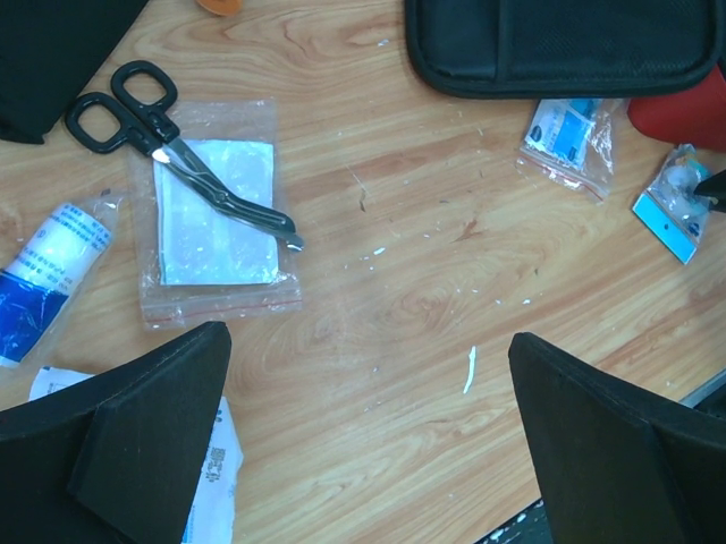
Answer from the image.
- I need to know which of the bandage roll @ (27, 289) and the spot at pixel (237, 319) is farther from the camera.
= spot at pixel (237, 319)
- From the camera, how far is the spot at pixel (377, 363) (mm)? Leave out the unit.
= 322
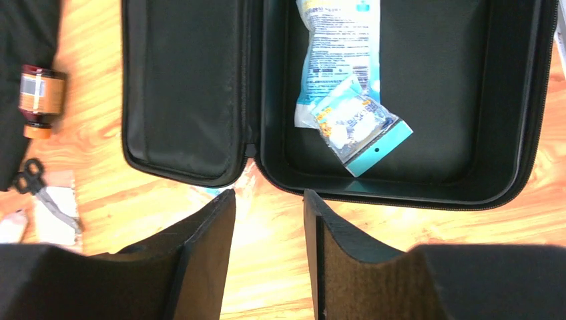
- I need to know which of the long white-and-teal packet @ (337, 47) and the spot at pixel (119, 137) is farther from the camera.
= spot at pixel (119, 137)
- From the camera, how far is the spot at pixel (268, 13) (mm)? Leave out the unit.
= 270
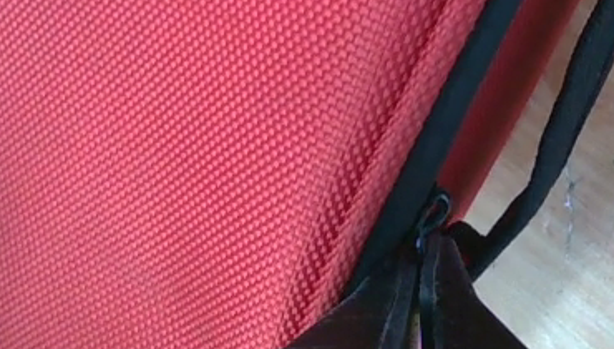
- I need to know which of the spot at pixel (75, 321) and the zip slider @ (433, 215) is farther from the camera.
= spot at pixel (75, 321)
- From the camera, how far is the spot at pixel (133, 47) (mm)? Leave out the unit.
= 135
